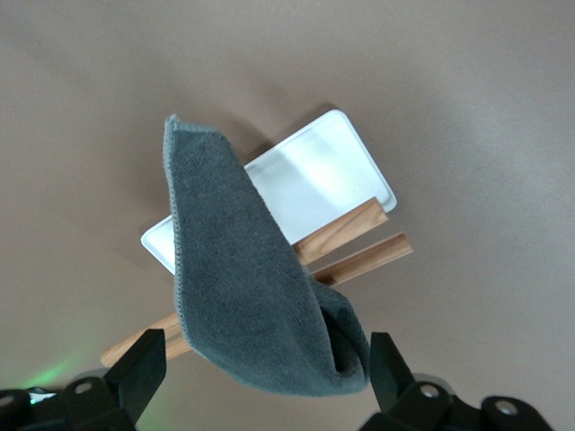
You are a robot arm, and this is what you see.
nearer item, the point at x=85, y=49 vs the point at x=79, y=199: The point at x=85, y=49.
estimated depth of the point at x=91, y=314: 430 millimeters.
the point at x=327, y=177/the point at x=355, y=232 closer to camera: The point at x=355, y=232.
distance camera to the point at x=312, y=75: 272 millimeters.
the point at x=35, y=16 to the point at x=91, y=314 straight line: 324 millimeters.
